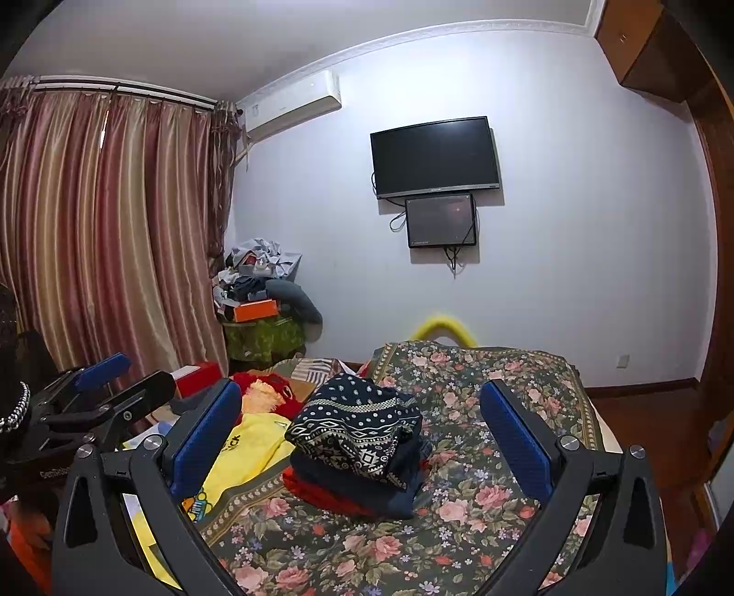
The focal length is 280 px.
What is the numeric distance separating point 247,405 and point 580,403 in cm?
98.8

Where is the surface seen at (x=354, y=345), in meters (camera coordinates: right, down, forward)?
(-0.028, 0.304, 1.999)

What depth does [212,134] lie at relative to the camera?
73.12 inches

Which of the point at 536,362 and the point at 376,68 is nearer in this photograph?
the point at 536,362

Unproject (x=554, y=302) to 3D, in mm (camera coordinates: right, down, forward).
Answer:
(1131, -1, 1357)

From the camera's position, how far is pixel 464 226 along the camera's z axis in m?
1.439

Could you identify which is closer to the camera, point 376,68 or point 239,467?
point 239,467

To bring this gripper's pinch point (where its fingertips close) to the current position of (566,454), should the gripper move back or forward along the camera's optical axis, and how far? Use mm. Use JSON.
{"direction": "back", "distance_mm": 70}

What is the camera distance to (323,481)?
1.392 ft

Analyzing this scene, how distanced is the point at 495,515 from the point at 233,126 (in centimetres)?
283.6

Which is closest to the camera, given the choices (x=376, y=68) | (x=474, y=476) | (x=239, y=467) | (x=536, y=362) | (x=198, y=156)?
(x=474, y=476)

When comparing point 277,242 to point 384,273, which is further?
point 277,242

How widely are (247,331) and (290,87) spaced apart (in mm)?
1819

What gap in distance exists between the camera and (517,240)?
1.389 meters

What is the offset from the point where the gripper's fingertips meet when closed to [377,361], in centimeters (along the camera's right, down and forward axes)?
(6.1, 15.7, 80.1)

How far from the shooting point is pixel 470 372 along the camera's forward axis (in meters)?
0.864

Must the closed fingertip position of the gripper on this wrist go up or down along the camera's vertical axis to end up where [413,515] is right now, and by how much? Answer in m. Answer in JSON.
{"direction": "down", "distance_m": 0.324}

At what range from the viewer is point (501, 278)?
1.479 m

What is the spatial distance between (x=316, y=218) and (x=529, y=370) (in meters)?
1.647

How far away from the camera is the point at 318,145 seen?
1792 millimetres

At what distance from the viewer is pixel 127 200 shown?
4.260ft

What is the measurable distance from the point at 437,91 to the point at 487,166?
0.610 metres

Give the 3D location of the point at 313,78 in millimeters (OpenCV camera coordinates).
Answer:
(-326, -1607, 1535)

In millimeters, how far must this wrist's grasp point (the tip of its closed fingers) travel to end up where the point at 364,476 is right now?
380

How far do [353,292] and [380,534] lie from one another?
1.644 metres

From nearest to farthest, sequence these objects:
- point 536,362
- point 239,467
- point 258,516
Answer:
point 258,516 → point 239,467 → point 536,362

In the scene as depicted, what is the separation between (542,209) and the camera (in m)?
1.284
